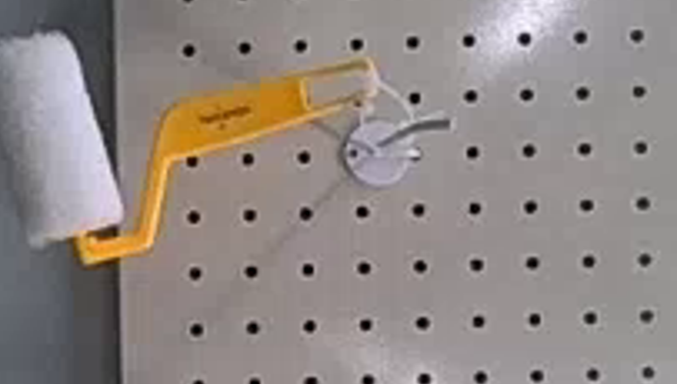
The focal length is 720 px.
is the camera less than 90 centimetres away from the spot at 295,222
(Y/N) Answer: Y
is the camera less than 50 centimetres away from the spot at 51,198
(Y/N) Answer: Y
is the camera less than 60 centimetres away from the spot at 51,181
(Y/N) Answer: Y
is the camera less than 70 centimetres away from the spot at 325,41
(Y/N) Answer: Y
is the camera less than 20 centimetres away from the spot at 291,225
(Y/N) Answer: N
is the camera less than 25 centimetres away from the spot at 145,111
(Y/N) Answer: N
